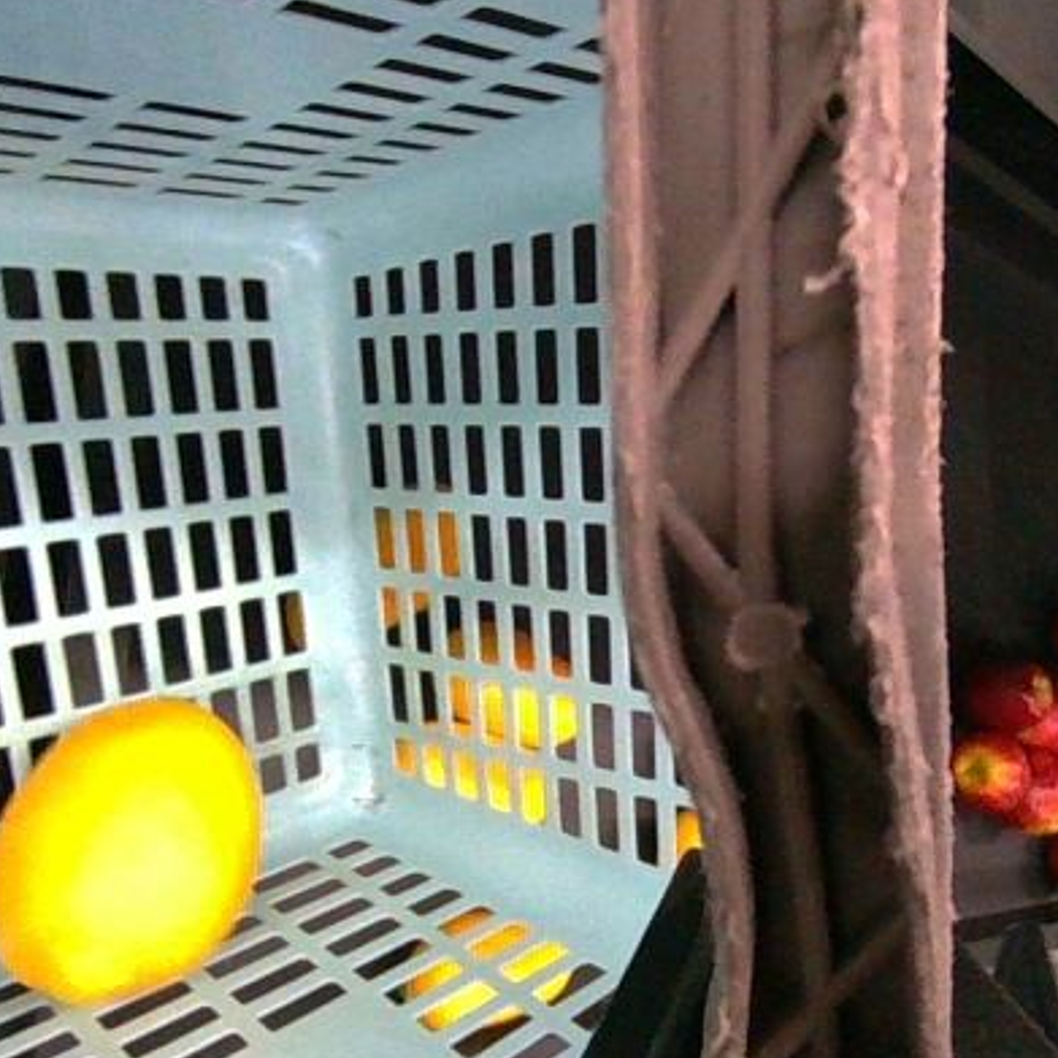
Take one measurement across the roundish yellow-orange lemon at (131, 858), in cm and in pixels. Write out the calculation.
Physical size ≈ 6.5 cm
Edges: (27, 775), (226, 934)
Size in pixels = √((226 - 27)² + (934 - 775)²) = 255 px
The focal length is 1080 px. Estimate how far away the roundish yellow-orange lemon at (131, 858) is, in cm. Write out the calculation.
Distance from the camera = focal length · physical size / size in pixels = 1080 · 6.5 / 255 = 27.5 cm
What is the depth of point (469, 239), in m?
0.290
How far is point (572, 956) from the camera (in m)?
0.302
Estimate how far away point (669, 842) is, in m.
0.294
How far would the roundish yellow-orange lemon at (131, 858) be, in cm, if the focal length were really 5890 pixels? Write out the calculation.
Distance from the camera = focal length · physical size / size in pixels = 5890 · 6.5 / 255 = 150.1 cm
